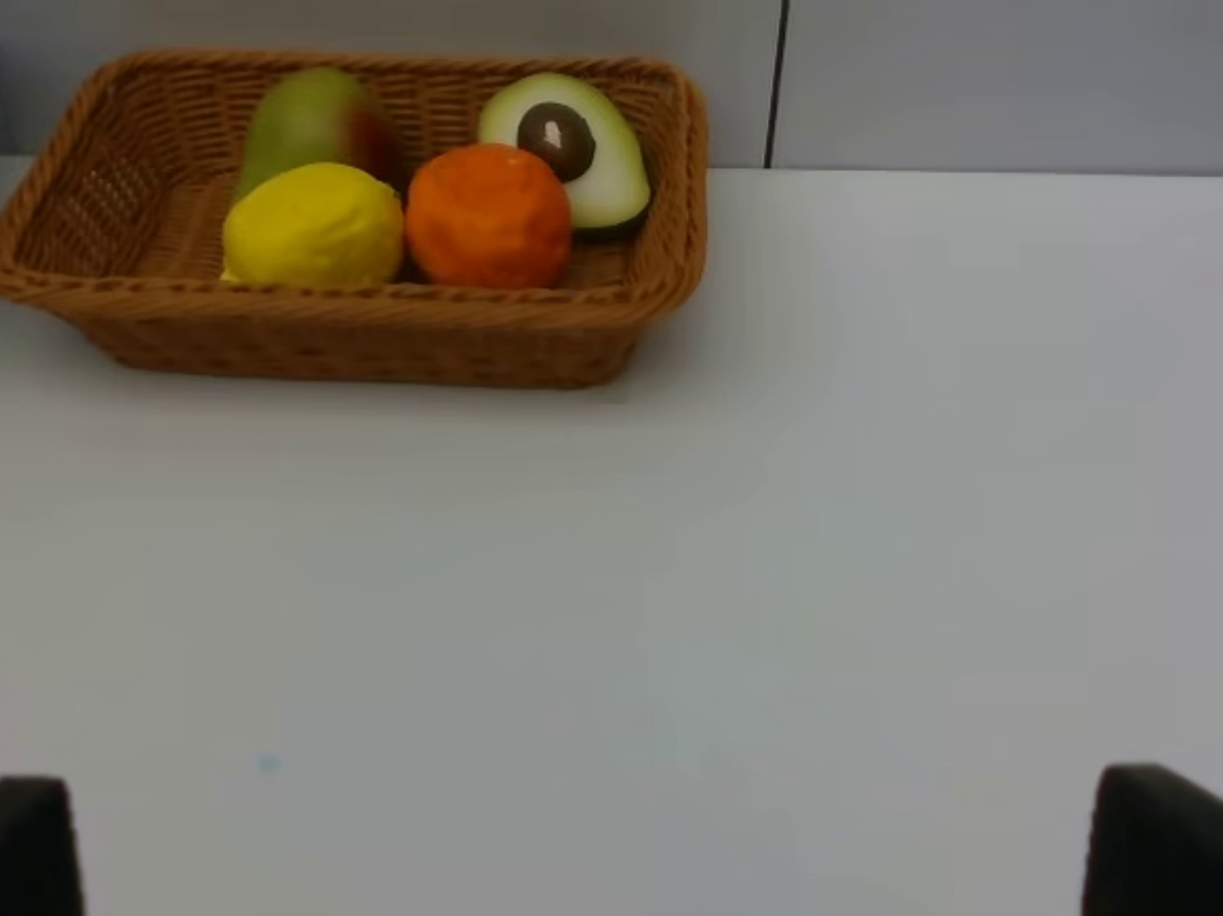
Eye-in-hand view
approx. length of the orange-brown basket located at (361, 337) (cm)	30
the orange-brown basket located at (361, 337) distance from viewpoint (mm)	528
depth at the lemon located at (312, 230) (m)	0.53
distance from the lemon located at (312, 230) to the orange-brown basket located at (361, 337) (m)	0.05
